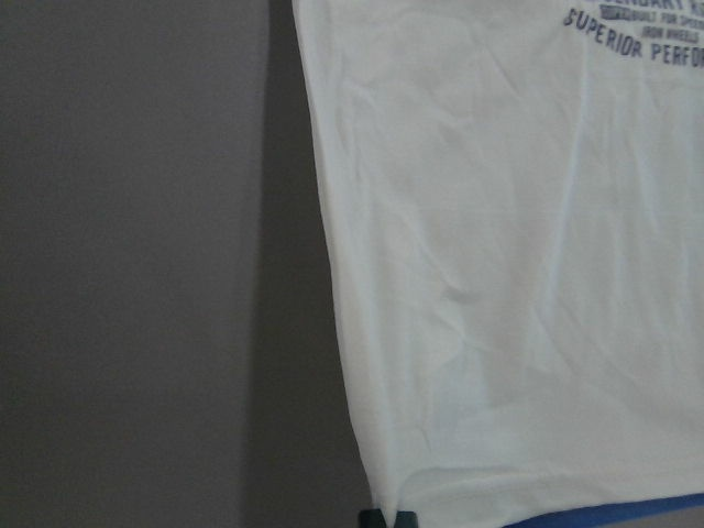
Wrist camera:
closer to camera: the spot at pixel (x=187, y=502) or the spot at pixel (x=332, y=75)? spot at pixel (x=187, y=502)
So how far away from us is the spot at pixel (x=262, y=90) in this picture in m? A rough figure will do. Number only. 0.23
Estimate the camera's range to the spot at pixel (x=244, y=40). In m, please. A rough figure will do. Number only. 0.23
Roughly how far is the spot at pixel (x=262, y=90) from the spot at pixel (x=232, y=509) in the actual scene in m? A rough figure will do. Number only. 0.18
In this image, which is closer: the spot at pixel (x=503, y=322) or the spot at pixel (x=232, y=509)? spot at pixel (x=232, y=509)
